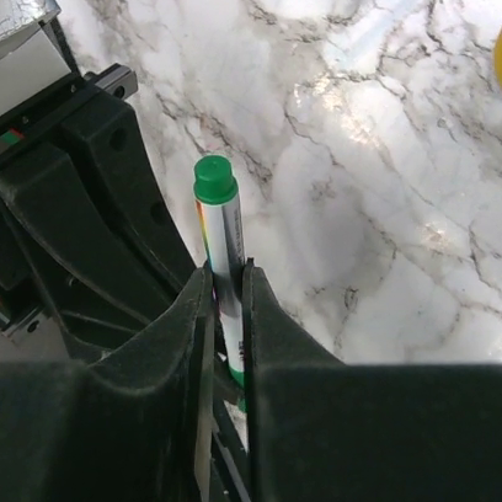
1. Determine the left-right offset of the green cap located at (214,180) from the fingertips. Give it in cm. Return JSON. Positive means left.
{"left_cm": 0.3}
